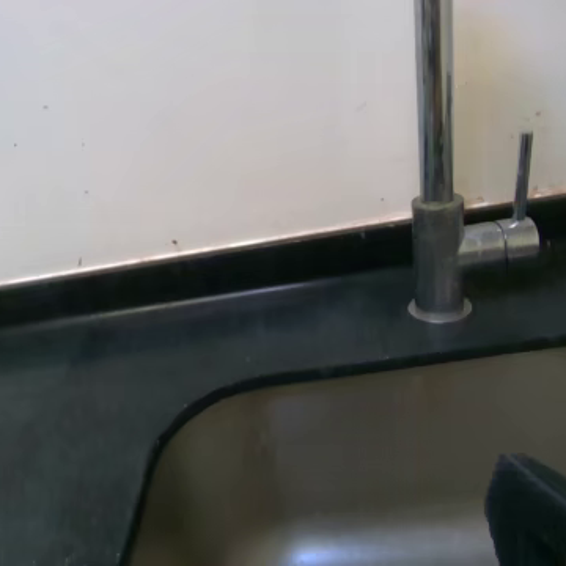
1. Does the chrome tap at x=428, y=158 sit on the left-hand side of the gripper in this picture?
no
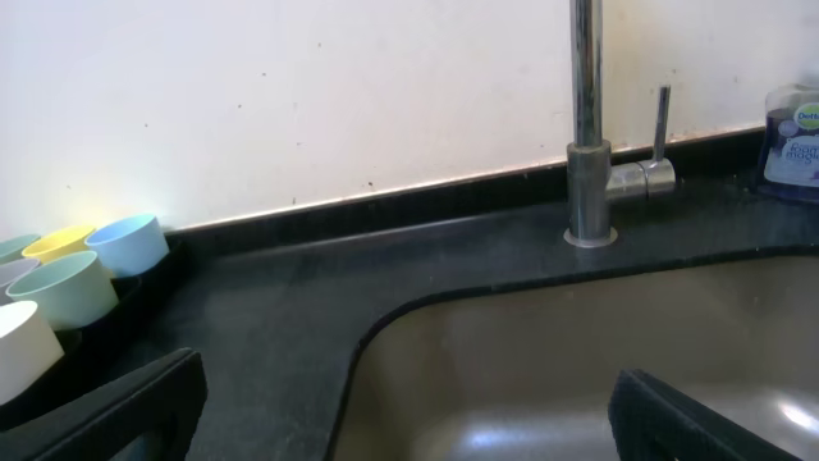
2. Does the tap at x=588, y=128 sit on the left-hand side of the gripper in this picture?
no
